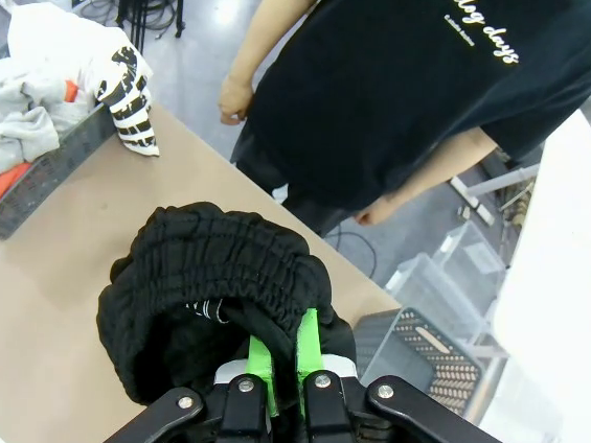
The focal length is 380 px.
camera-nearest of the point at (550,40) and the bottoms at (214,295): the bottoms at (214,295)
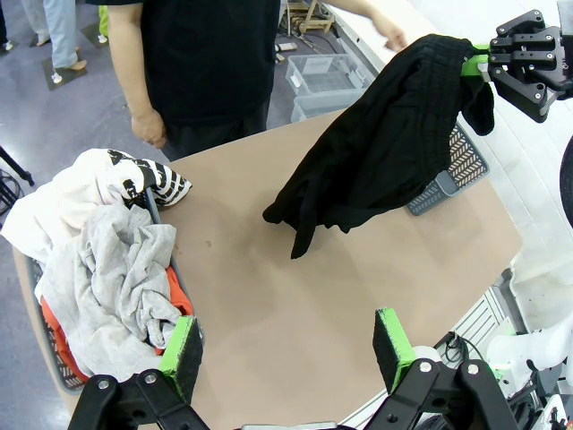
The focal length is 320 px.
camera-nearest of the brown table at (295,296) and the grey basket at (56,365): the grey basket
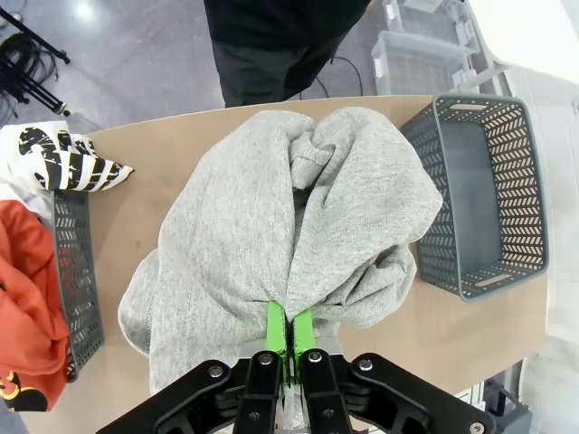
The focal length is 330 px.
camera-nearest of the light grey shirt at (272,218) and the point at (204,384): the point at (204,384)
